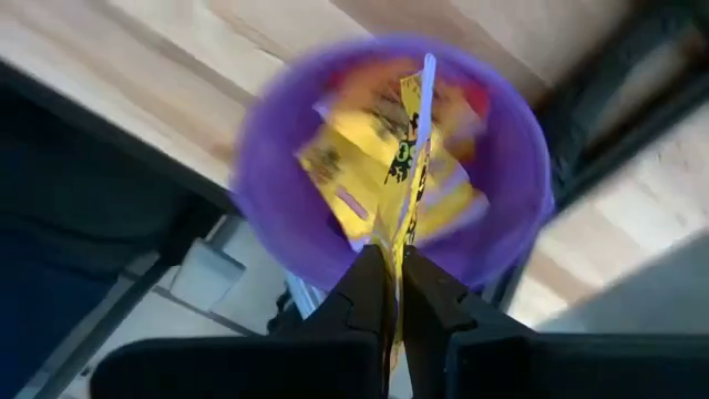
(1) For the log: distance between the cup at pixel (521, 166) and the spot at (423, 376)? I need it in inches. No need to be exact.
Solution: Approx. 5 inches.
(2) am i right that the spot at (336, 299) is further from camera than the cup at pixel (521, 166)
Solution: No.
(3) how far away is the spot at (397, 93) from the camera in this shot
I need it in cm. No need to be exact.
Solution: Approx. 15 centimeters.
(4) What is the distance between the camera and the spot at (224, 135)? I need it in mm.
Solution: Approx. 296 millimeters.
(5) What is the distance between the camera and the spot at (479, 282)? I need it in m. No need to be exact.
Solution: Approx. 0.19 meters.
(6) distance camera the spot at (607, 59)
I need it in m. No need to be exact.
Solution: Approx. 0.21 meters.
